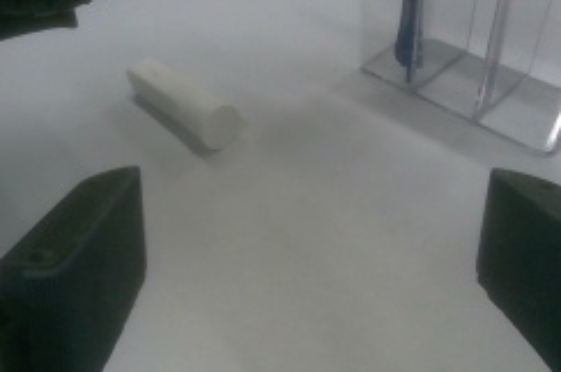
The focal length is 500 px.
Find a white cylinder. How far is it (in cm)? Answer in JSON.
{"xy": [210, 118], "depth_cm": 26.8}
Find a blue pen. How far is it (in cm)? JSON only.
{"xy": [410, 47], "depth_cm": 27.7}
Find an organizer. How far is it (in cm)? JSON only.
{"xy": [529, 12], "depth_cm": 21.3}
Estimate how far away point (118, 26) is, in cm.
39.7
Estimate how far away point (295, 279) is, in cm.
21.7
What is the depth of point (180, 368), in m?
0.194
